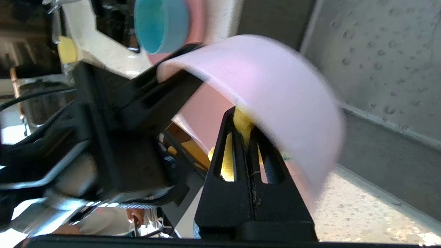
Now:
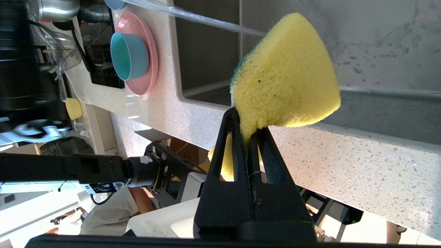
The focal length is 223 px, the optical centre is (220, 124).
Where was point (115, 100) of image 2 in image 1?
[121, 59]
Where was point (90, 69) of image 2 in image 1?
[97, 12]
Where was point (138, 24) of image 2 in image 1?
out of view
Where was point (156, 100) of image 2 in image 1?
hidden
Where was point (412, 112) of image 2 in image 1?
out of view
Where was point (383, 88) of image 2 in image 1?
out of view
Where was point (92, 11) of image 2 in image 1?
out of view
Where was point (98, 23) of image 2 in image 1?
out of view
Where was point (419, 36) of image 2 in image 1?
out of view
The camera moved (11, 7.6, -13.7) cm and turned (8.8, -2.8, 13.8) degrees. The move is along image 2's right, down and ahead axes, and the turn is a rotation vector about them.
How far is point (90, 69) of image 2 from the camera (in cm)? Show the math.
In image 1: (97, 12)
Lens distortion: small
With the camera's turn undone = (97, 12) rotated by (-8.8, 2.8, -13.8) degrees = (99, 82)
Parallax in y = 82 - 69 = 13 px
Pixels from centre = 82 - 124 = -42 px
Depth = (focal length * move down - pixels from centre * move ahead) / parallax = (223 * 7.6 - (-42) * (-13.7)) / 13 = (1694.8 - 575.4) / 13 = 1119.4 / 13 = 86.1 cm
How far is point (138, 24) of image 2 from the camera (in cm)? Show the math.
In image 1: out of view, so can't triangulate
Depth by eye ~ 52.1 cm
